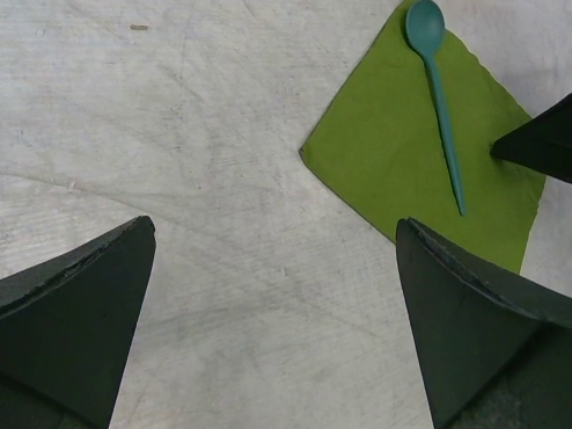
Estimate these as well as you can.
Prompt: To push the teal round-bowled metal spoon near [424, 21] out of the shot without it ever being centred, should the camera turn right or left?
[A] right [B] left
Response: B

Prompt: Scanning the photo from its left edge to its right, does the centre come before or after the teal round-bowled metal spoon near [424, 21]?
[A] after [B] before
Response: B

